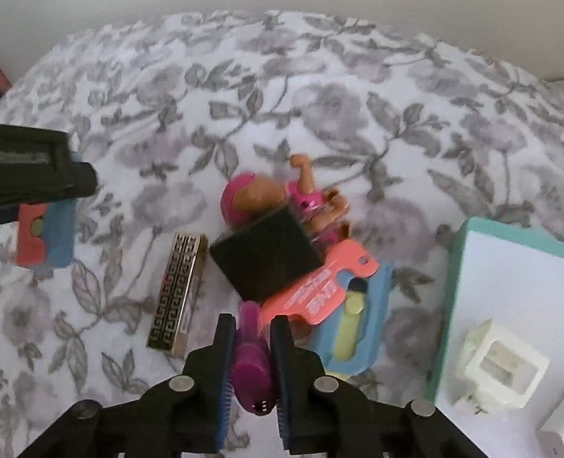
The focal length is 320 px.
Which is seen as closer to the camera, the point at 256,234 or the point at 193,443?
the point at 193,443

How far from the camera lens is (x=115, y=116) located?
0.303 m

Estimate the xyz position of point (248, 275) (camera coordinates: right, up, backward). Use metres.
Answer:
(-0.018, -0.025, -0.166)

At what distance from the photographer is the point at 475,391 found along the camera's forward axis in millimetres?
125

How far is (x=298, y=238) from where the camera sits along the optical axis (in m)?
0.158

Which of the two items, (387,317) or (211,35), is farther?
(211,35)

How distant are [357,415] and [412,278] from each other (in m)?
0.139

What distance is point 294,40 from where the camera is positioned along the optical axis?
325 millimetres

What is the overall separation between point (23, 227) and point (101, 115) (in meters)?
0.241

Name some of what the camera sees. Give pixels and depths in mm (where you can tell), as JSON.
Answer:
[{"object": "black cube plug", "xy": [267, 259], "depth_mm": 163}, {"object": "gold patterned bar", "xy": [178, 297], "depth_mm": 181}, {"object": "teal-edged white tray", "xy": [542, 305]}, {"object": "pink doll", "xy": [275, 192], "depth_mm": 186}, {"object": "magenta tube", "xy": [254, 369], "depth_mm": 81}, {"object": "blue holder", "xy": [346, 315], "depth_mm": 164}]

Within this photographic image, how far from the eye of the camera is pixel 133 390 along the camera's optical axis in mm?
168

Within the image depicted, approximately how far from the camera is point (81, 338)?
7.37 inches

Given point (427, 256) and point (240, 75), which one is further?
point (240, 75)

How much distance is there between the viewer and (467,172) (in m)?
0.214

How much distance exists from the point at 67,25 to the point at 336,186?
837 millimetres

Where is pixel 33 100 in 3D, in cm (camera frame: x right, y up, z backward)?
(-42.3, 23.2, -38.9)

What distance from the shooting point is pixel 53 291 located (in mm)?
207

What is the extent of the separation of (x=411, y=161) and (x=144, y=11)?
1.870 feet
